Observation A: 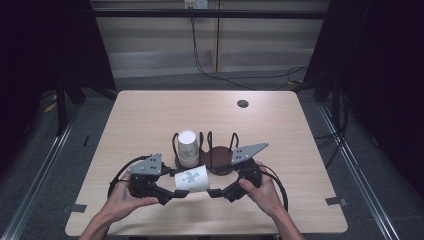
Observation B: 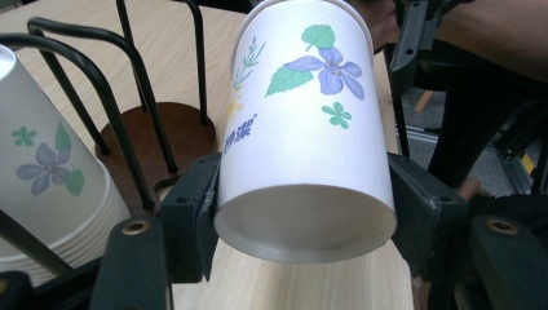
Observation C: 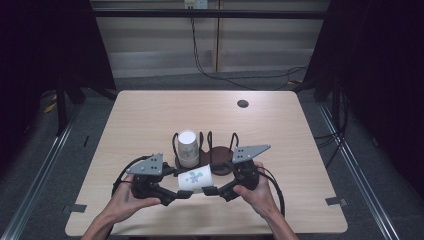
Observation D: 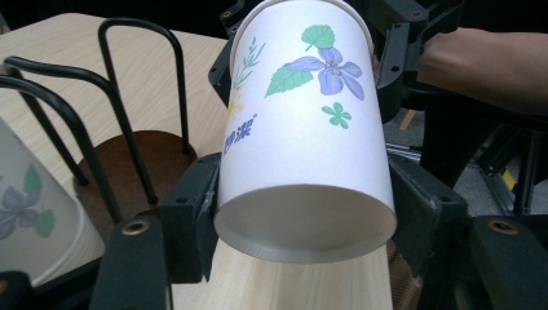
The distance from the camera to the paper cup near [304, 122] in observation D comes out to 6.7 cm.
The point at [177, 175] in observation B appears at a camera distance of 23.4 cm.
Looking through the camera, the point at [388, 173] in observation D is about 7.3 cm away.
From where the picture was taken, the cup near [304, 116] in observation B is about 6.8 cm away.
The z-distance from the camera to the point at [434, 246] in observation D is 6.3 cm.
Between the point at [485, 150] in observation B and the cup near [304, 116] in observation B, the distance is 164.2 cm.
